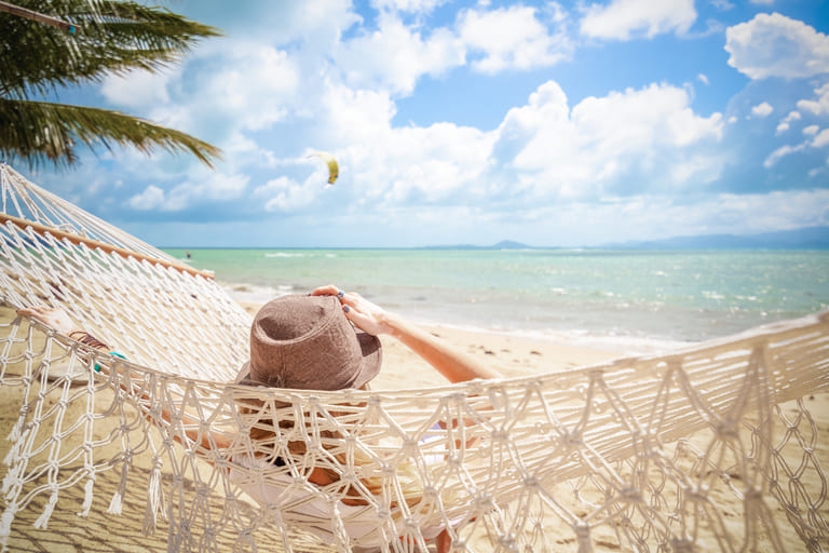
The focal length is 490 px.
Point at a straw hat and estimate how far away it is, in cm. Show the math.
Position in the image: (309, 347)
Endpoints: (250, 340), (381, 354)
Span in the image = √((381 − 250)² + (354 − 340)²) = 132 px
Actual span ≈ 25.0 cm
Depth = focal length × actual span ÷ span in the image = 490 × 25.0 ÷ 132 = 92.8 cm
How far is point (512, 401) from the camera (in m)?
0.822
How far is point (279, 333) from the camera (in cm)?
92.5
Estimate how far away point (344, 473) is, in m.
0.894
